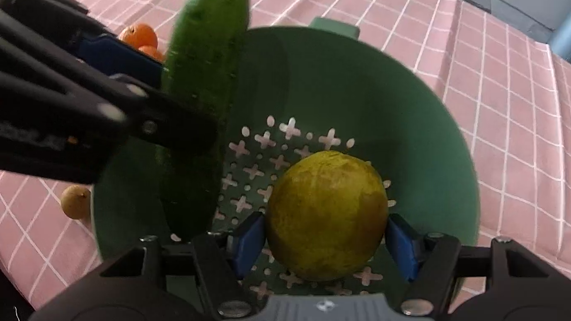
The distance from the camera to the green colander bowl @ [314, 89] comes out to 21 cm.
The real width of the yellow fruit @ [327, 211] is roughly 5 cm.
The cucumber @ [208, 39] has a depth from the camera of 11 cm.
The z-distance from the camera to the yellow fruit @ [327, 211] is 11 cm.
